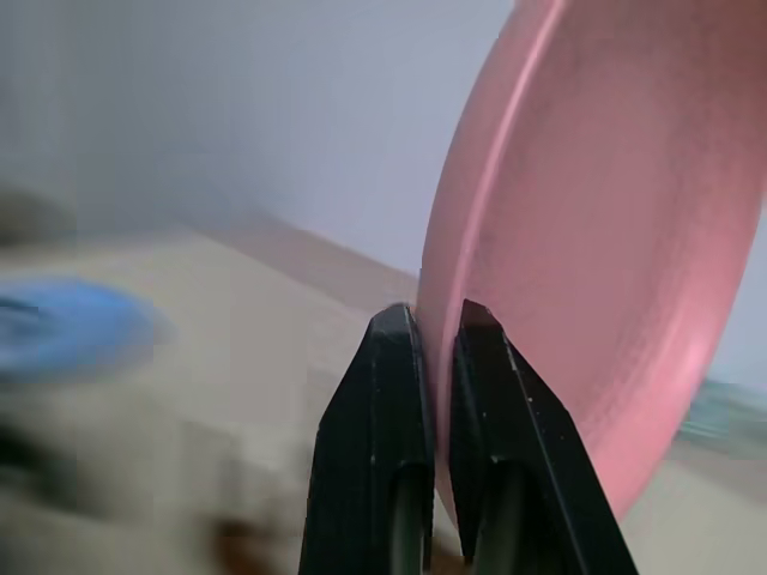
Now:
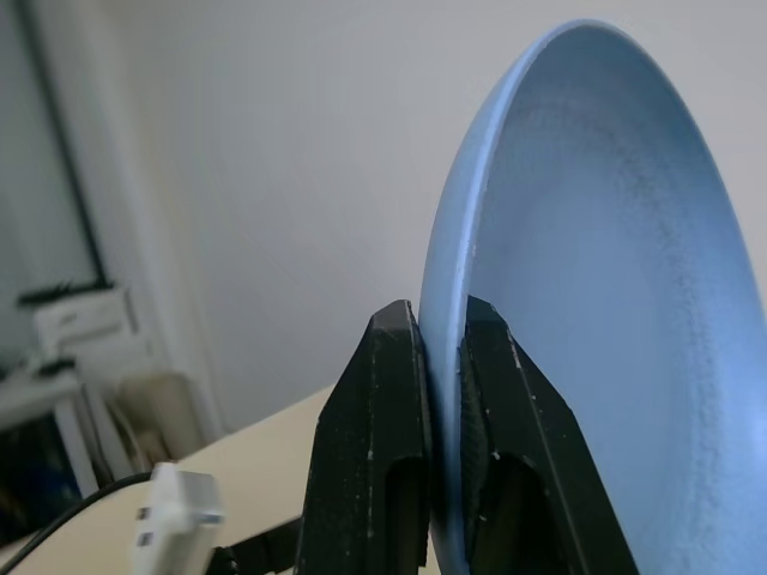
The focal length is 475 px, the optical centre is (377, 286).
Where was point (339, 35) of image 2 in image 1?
out of view
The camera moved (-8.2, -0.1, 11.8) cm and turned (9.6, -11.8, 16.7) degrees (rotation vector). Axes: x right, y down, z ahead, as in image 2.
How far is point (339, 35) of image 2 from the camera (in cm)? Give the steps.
Same point in image 1: out of view, so can't triangulate
Estimated depth ≈ 81.5 cm
